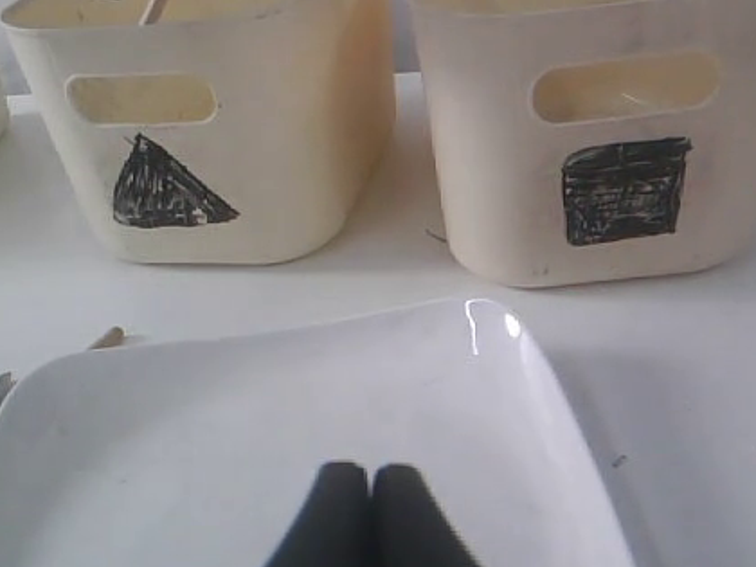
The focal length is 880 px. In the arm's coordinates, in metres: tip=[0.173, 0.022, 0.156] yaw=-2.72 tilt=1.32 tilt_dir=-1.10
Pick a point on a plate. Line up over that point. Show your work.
Plate: at (240, 468)
Where the gripper would land: below the picture
Error right in the picture ≈ -0.068 m
Error up in the picture ≈ 0.154 m
Picture right, in the arm's axes = (cos(yaw), sin(yaw)) = (cos(-2.72), sin(-2.72)) = (-0.912, -0.409)
Picture up, in the arm's axes = (-sin(yaw), cos(yaw)) = (0.409, -0.912)
Move = error right · picture right + error up · picture up = -0.068 · (-0.912, -0.409) + 0.154 · (0.409, -0.912) = (0.125, -0.113) m
New position = tip + move = (0.173, 0.022) + (0.125, -0.113) = (0.298, -0.091) m
Distance to move = √(0.125² + (-0.113)²) = 0.169 m
Lined up already (within 0.02 m)? 0.169 ≥ 0.02, so no
